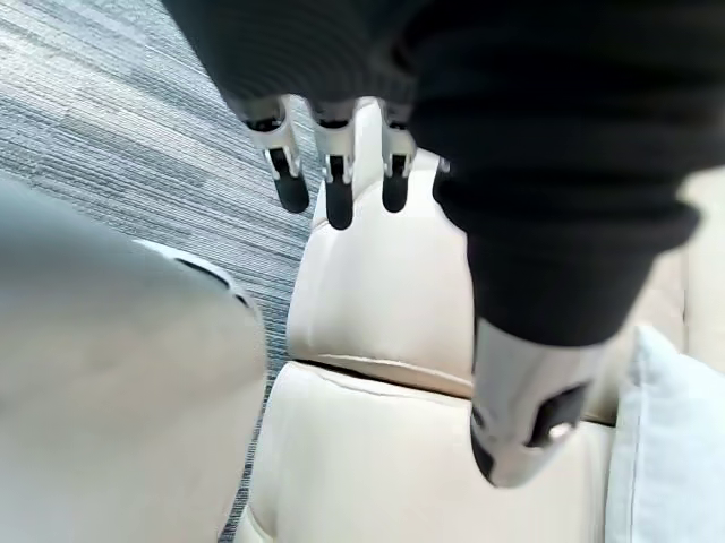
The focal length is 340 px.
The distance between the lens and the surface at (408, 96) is 6.4 cm.
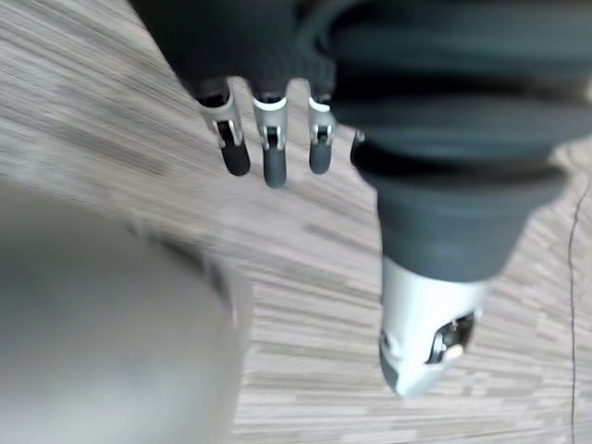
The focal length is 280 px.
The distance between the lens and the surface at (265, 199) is 61.6 cm.
